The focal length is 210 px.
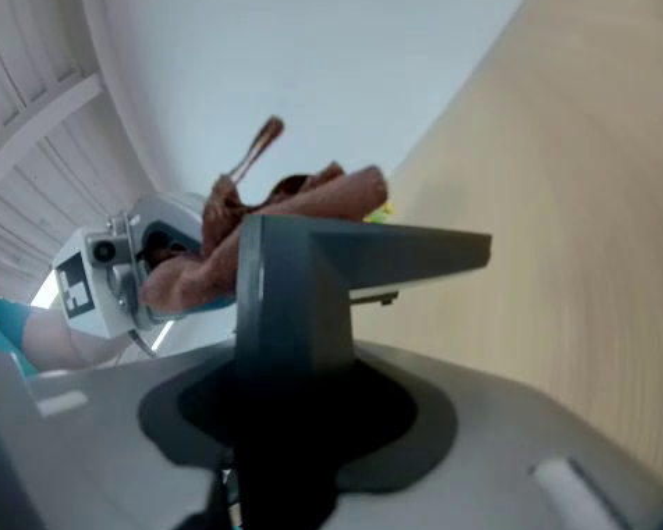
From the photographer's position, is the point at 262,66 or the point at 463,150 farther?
the point at 262,66

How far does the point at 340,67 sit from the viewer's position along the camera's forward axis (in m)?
0.51

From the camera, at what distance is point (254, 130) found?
2.735 ft

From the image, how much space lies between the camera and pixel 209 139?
0.97 metres

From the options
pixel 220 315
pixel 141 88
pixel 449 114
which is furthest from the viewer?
pixel 220 315

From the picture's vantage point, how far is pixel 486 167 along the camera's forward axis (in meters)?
0.27

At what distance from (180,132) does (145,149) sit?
2.029ft

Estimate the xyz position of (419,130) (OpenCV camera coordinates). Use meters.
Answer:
(0.313, -0.442, 0.612)

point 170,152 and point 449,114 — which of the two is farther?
point 170,152

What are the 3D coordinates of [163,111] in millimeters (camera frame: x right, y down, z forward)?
(-1009, -939, 835)

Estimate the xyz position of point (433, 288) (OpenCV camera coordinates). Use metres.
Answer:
(0.140, 0.034, 0.283)

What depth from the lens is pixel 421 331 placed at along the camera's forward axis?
26.4 cm

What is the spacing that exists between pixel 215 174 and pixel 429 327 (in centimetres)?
154.0

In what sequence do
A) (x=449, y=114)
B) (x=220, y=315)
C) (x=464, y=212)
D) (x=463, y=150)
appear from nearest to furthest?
(x=464, y=212) < (x=463, y=150) < (x=449, y=114) < (x=220, y=315)

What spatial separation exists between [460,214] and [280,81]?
77.7 cm

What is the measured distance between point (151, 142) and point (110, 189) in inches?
33.01

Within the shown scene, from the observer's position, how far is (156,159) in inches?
51.11

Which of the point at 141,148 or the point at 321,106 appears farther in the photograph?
the point at 141,148

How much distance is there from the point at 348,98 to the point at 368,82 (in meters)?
0.09

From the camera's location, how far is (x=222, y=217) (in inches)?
4.06

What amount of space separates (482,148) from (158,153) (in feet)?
6.73

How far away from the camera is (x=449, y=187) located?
0.35m

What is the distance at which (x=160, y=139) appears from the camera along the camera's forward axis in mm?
1072
